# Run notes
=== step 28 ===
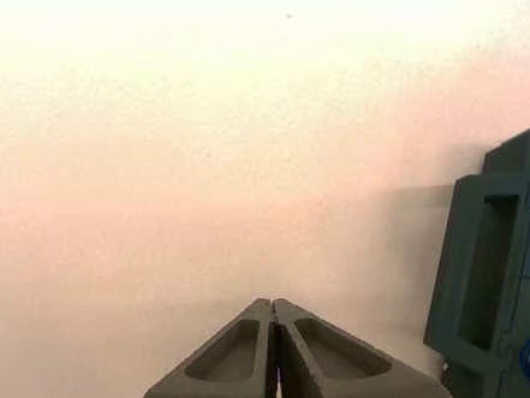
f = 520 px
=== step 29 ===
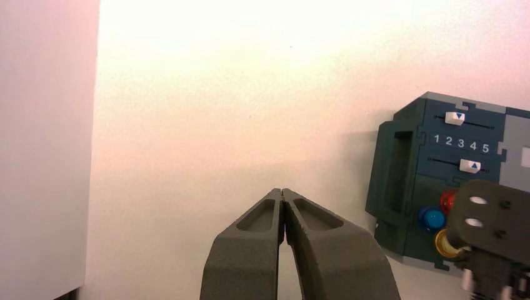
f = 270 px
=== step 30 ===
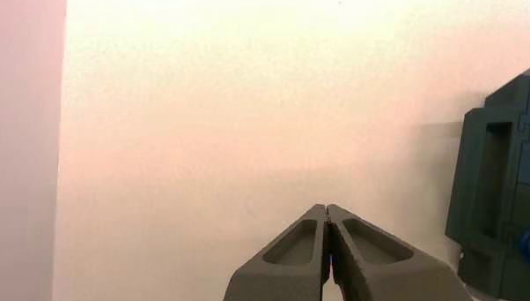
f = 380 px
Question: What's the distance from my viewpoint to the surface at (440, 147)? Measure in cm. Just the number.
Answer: 41.0

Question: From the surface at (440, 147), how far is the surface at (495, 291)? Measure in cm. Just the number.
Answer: 16.4

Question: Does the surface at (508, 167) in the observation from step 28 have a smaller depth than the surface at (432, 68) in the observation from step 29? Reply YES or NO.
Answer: YES

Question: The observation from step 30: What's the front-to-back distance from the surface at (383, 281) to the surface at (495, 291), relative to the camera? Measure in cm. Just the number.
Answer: 21.9

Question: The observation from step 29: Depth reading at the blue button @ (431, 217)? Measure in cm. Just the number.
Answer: 31.4

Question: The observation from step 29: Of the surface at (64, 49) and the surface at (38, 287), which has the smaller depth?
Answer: surface at (38, 287)

